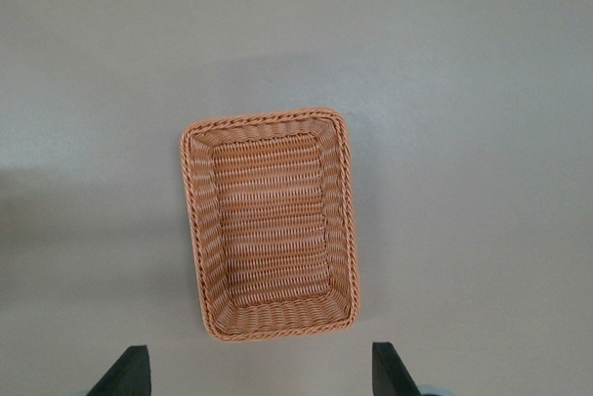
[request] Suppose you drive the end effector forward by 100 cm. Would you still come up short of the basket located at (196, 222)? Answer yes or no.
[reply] no
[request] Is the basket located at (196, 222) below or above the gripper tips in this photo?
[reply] In the photo, the basket located at (196, 222) is above the gripper tips.
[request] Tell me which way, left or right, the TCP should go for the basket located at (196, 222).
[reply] Left, judging by the image.
